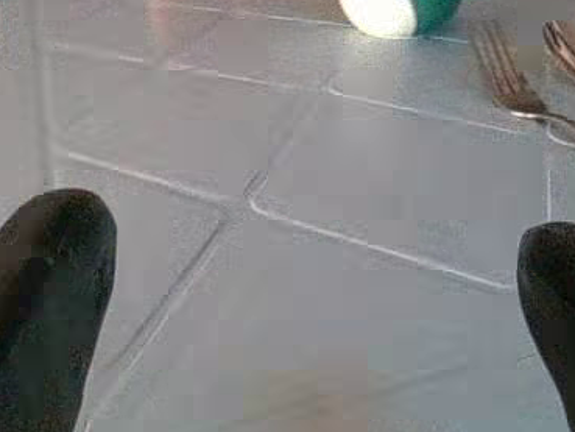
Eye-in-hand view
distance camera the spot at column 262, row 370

Approx. 17.3 cm.

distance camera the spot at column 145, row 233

Approx. 22.7 cm.

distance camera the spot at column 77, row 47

Approx. 40.2 cm.

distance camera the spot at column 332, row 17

Approx. 42.9 cm.

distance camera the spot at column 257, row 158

Approx. 26.9 cm.

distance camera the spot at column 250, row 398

Approx. 16.5 cm.

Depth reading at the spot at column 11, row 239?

Approx. 8.0 cm.

